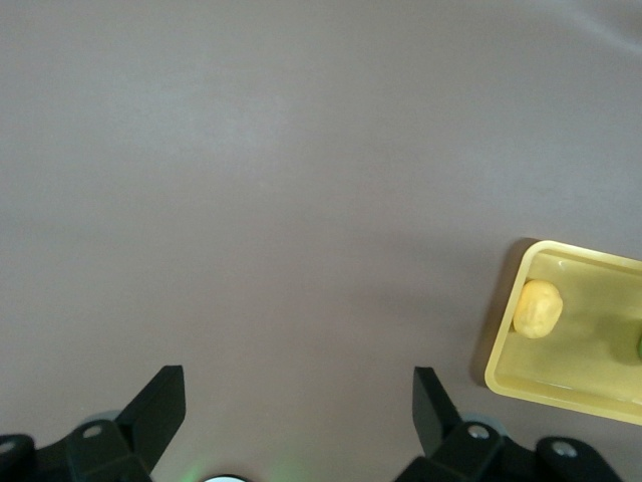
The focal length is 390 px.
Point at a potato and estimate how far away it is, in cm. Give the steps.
Location: (539, 308)
Edges: (527, 338), (548, 282)
Size in pixels = √((548 - 527)² + (338 - 282)²) = 60 px
Physical size ≈ 9.1 cm
Distance from the camera = focal length · physical size / size in pixels = 390 · 9.1 / 60 = 59.1 cm
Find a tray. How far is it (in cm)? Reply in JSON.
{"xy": [502, 351], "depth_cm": 64.2}
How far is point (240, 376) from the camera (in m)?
0.660
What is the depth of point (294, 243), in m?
0.619
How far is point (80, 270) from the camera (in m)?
0.638
